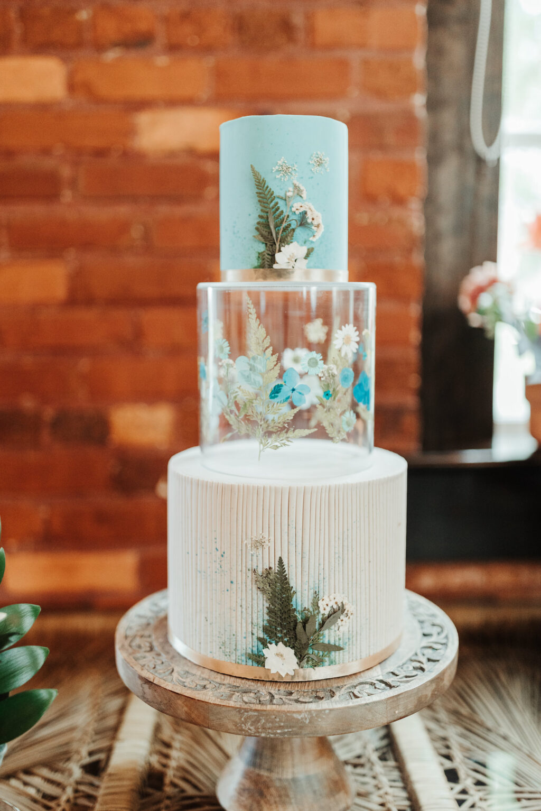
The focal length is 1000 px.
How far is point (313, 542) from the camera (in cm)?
83.3
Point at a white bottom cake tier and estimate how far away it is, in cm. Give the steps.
Position in the image: (286, 569)
Edge pixels: (168, 570), (404, 567)
Apparent size = √((404 - 168)² + (570 - 567)²) = 236 px
Physical size ≈ 20.1 cm
Distance from the camera = focal length × physical size / apparent size = 1000 × 20.1 / 236 = 85.2 cm
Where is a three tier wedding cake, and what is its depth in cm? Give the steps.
Position in the image: (285, 431)
Edge pixels: (285, 115), (289, 679)
Apparent size = √((289 - 285)² + (679 - 115)²) = 564 px
Physical size ≈ 48.5 cm
Distance from the camera = focal length × physical size / apparent size = 1000 × 48.5 / 564 = 86.0 cm
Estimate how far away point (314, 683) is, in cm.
84.3
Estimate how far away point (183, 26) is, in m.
1.162
